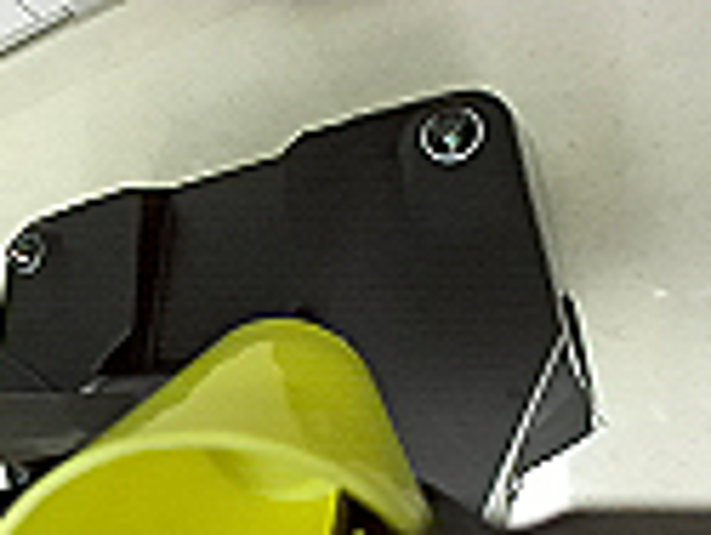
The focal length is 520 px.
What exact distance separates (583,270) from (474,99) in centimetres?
31.9

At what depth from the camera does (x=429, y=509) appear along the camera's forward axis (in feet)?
0.30

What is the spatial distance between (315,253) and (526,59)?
1.606ft

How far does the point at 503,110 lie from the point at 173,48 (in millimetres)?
766

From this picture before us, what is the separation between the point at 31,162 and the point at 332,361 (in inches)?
46.58

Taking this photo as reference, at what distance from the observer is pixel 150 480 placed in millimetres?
122

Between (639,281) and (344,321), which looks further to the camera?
(639,281)

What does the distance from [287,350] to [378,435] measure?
43mm

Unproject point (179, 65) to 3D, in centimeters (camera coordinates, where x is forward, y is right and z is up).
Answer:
(97.3, -34.4, 39.5)

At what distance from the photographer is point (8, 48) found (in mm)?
1126

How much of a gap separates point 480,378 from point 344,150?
255mm

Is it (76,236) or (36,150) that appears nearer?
(76,236)

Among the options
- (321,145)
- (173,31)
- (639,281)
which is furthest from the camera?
(173,31)

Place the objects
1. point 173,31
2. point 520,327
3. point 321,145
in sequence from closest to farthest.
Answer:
point 520,327 → point 321,145 → point 173,31

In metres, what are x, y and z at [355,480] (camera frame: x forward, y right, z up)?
(0.089, 0.000, -0.037)

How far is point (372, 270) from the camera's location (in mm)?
475

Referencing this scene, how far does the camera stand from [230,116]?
91.5cm

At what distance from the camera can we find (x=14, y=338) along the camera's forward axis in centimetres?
60.5

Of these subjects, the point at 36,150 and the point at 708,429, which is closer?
the point at 708,429

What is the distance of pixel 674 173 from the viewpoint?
0.69 metres

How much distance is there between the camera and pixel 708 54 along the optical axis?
704mm

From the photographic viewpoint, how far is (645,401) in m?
0.65

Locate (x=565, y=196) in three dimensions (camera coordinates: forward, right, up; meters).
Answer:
(0.718, 0.279, 0.096)
